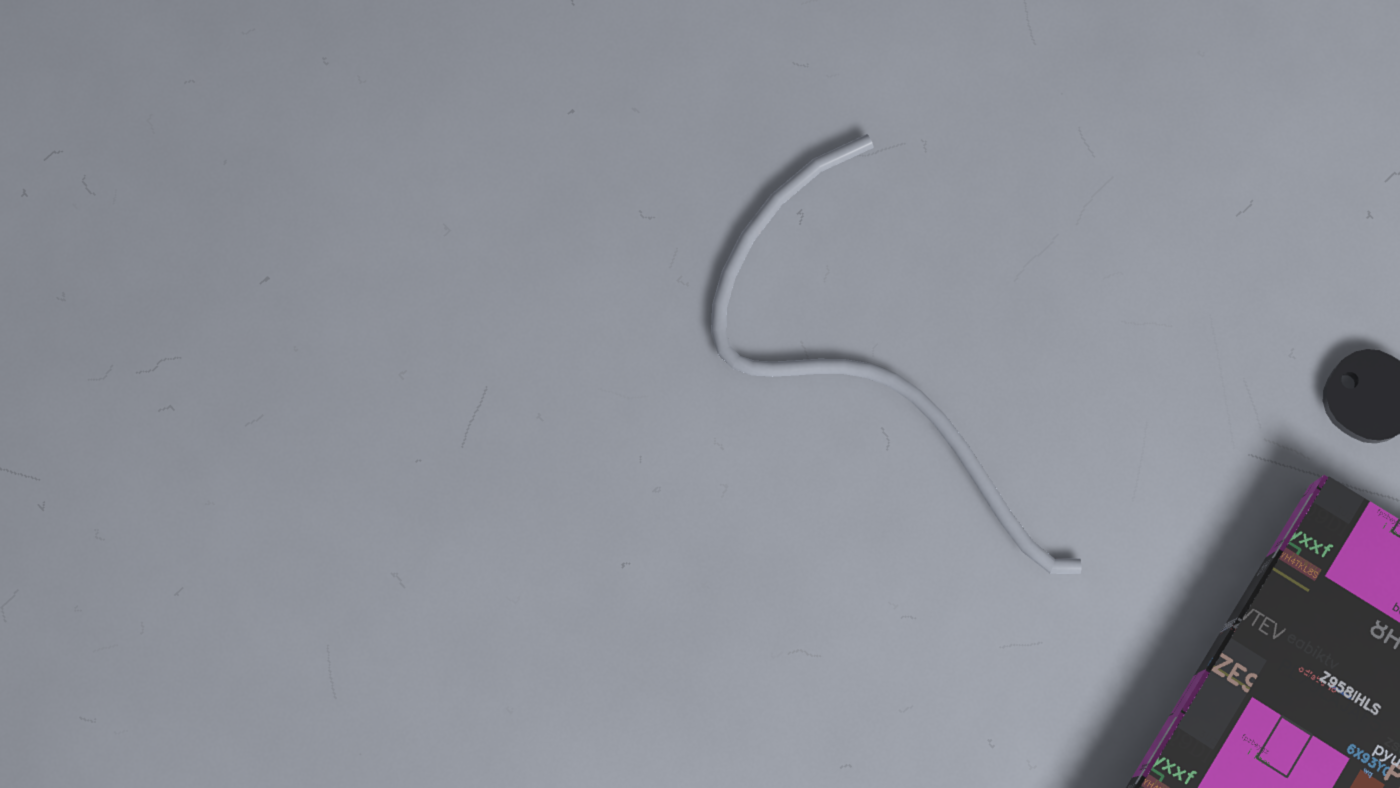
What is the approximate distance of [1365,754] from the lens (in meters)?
0.494

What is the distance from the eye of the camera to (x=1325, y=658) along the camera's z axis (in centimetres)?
49.9

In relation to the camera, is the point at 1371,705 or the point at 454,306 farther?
the point at 454,306

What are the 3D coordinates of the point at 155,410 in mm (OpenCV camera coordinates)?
(-128, 4, 531)

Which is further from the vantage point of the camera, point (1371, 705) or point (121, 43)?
point (121, 43)

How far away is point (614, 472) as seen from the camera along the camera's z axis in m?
0.525

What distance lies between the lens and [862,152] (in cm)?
53.9

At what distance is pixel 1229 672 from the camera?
0.499 m

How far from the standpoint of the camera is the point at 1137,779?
19.60 inches

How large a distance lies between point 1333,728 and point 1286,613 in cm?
2.7

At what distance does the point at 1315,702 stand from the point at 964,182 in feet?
0.474

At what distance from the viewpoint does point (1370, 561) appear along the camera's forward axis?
503mm

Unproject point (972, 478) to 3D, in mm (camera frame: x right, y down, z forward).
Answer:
(63, 19, 521)

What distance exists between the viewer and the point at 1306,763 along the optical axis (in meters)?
0.494

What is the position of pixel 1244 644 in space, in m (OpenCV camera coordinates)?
(0.120, 0.055, 0.500)

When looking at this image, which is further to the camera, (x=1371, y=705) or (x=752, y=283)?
(x=752, y=283)

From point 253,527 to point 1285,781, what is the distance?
239 mm

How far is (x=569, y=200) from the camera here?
0.540 meters

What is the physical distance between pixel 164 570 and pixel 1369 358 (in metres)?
0.283

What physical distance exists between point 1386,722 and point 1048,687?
74 millimetres

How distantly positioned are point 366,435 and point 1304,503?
215 millimetres
